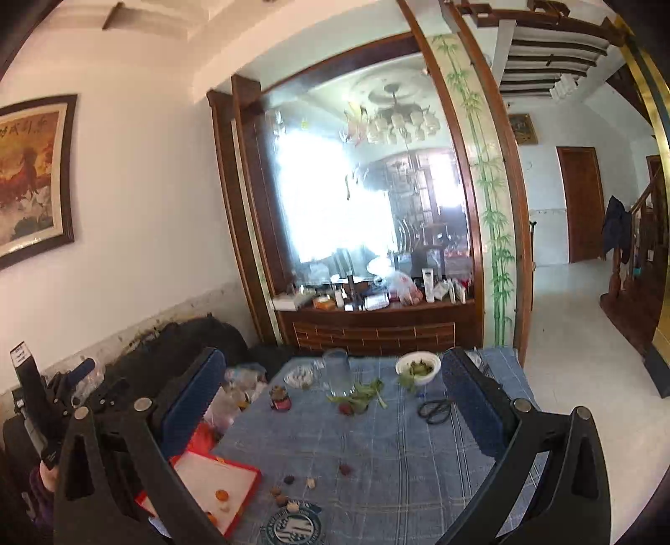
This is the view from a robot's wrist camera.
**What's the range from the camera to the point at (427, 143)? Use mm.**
Approx. 1147 mm

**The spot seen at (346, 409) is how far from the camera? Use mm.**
Approx. 699 mm

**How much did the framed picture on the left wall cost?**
The photo can't show what the framed picture cost.

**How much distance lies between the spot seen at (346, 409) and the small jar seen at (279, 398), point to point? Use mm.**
Approx. 215 mm

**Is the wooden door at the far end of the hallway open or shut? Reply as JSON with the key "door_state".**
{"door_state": "shut"}

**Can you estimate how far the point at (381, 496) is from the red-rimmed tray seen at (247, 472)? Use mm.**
Approx. 341 mm

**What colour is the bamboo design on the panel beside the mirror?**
Green

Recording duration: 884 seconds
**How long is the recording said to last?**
884 seconds

